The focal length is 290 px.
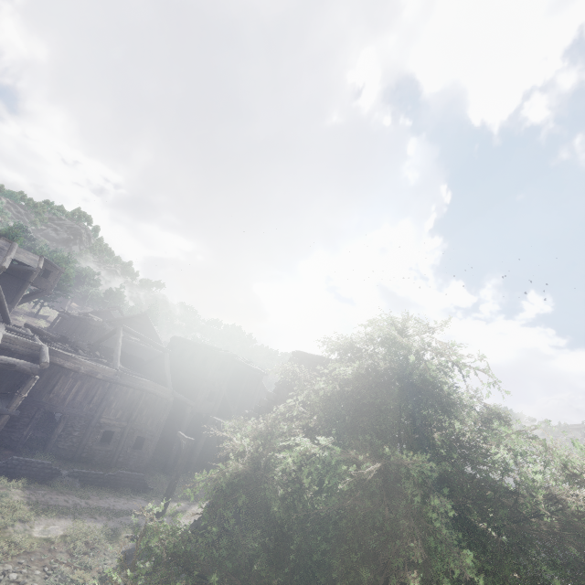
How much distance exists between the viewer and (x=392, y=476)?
374 cm

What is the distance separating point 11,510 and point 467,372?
57.3 feet

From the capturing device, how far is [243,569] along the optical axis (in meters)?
4.71

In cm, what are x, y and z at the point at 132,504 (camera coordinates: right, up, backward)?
(-904, -1193, -1648)

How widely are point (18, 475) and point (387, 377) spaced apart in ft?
61.7

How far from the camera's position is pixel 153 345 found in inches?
1064

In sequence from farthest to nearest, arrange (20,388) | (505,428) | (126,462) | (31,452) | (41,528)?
(126,462) > (31,452) > (20,388) > (41,528) > (505,428)

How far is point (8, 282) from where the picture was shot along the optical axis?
29.9m

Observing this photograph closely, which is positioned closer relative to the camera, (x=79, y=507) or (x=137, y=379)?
(x=79, y=507)

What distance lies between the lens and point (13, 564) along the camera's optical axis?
31.5 ft

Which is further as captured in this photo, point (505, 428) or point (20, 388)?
point (20, 388)

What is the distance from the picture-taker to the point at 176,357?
3084 cm

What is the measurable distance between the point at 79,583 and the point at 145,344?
31.6 m

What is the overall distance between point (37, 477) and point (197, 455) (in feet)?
41.8

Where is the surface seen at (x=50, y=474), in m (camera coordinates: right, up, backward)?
(-12.71, -9.59, -15.38)

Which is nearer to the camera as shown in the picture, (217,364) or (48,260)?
(217,364)

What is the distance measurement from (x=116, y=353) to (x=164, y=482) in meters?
10.2

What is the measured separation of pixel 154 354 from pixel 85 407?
22709 mm

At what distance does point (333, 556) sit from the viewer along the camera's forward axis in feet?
16.7

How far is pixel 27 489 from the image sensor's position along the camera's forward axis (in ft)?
44.5

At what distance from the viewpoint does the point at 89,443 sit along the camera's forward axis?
1955 centimetres

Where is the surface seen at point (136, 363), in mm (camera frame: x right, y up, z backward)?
(-15693, -7133, -29453)

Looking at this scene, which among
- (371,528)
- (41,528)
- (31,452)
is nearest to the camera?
(371,528)
